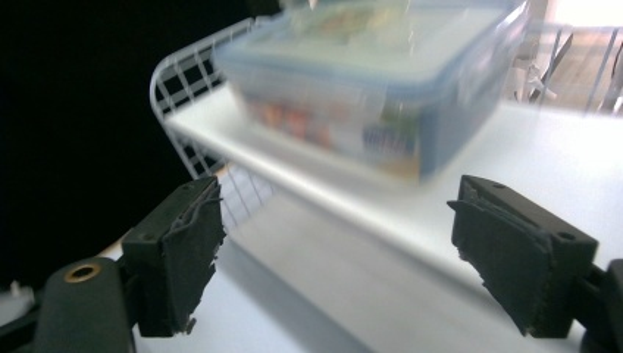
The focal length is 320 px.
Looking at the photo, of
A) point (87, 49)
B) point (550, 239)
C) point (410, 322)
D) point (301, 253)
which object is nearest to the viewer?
point (550, 239)

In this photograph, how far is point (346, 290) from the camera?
34.9 centimetres

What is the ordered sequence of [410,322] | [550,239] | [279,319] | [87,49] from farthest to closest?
1. [87,49]
2. [279,319]
3. [410,322]
4. [550,239]

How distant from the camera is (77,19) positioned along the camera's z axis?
0.962 meters

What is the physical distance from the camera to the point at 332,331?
33.4 cm

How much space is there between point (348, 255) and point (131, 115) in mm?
1076

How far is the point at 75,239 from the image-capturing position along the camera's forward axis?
3.710 ft

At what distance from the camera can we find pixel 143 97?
1153 mm

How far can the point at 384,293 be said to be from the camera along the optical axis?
0.336 meters

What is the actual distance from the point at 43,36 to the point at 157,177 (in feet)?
1.862

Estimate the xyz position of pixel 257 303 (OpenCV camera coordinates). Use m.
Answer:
(-0.063, 0.152, 0.379)

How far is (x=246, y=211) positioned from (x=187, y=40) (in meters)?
0.972

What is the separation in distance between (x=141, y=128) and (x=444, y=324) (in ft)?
3.952

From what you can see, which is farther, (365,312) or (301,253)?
(301,253)

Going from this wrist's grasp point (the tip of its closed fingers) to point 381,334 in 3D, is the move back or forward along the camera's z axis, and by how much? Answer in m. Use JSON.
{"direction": "forward", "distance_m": 0.193}

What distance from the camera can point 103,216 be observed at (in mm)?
1184

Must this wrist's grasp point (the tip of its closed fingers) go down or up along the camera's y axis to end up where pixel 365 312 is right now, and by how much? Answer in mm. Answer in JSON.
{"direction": "down", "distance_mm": 133}

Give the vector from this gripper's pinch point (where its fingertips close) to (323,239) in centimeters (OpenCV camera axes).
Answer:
(0.8, 7.4, 29.8)

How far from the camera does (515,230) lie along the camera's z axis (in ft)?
0.239

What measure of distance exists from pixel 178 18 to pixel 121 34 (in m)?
0.213

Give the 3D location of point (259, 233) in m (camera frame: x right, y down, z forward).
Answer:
(-0.072, 0.079, 0.445)

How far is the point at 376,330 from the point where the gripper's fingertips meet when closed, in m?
0.250

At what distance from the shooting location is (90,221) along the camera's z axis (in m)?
1.157

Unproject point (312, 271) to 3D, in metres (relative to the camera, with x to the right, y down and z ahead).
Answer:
(0.001, 0.112, 0.377)

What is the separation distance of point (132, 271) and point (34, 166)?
49.33 inches

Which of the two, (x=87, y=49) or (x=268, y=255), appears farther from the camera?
(x=87, y=49)
